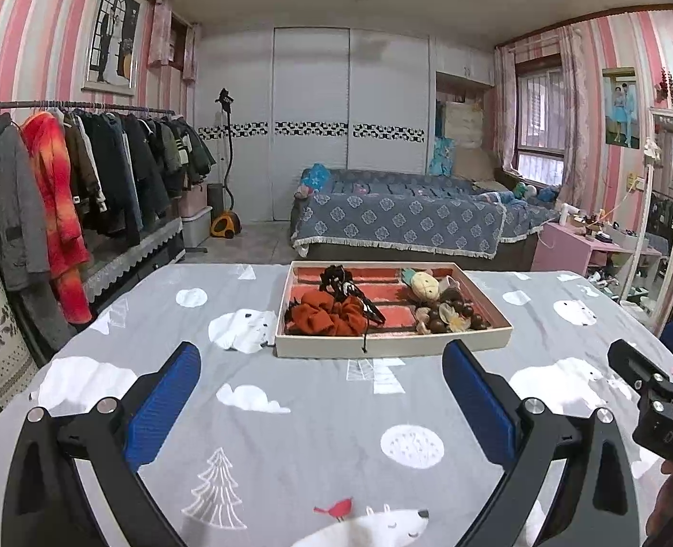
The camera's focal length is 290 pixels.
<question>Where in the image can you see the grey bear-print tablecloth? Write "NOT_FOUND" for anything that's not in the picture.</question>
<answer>(301, 435)</answer>
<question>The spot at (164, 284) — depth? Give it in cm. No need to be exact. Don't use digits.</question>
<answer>fifty centimetres</answer>
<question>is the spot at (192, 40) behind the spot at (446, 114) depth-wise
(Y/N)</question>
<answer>N</answer>
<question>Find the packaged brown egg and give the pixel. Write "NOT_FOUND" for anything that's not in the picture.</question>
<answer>NOT_FOUND</answer>
